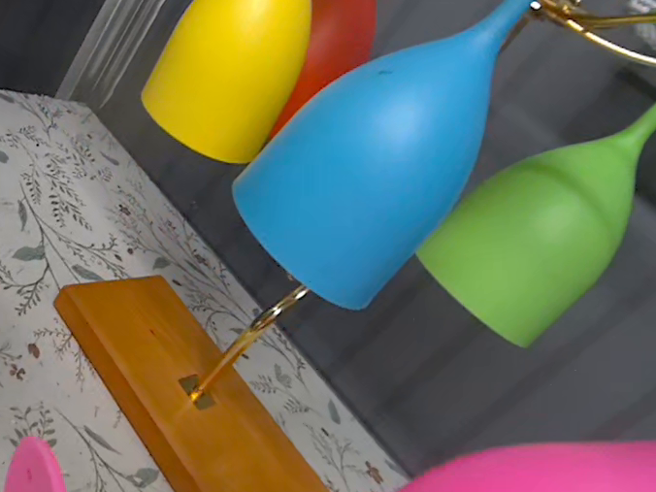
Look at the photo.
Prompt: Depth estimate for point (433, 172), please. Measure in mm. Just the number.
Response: 301

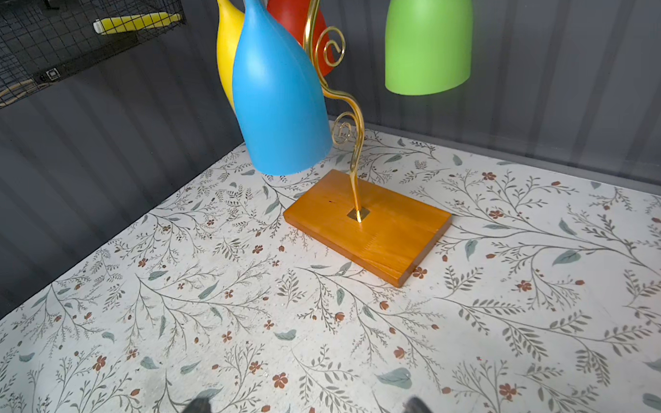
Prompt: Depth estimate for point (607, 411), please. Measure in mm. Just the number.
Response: 272

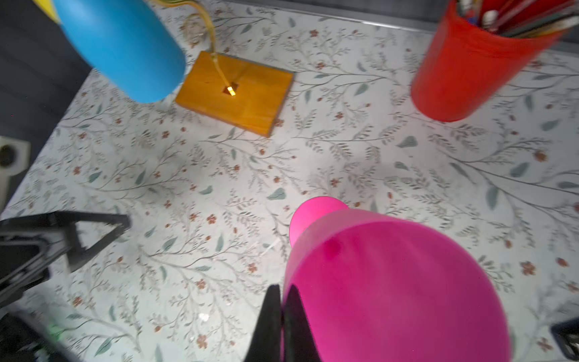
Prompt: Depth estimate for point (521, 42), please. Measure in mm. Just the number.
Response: 218

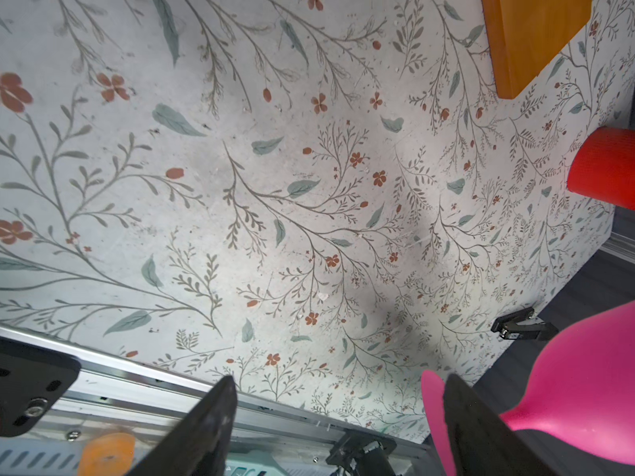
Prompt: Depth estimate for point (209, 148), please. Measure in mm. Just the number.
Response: 201

